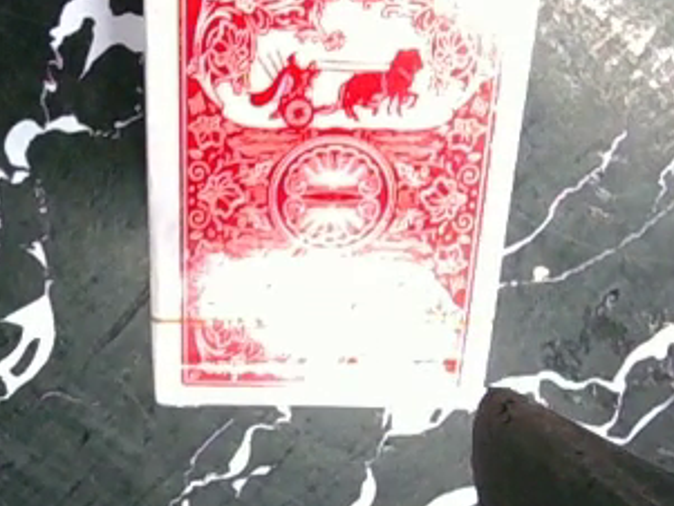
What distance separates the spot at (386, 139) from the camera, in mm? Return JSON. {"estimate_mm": 173}
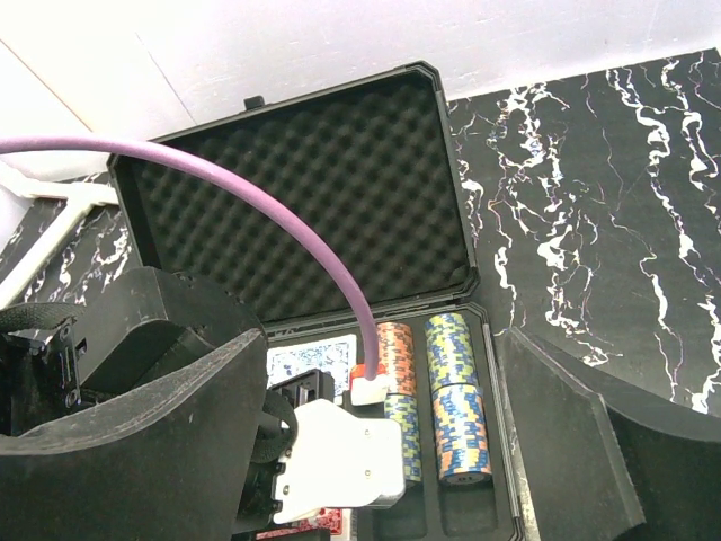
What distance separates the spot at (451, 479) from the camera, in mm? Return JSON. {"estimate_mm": 358}
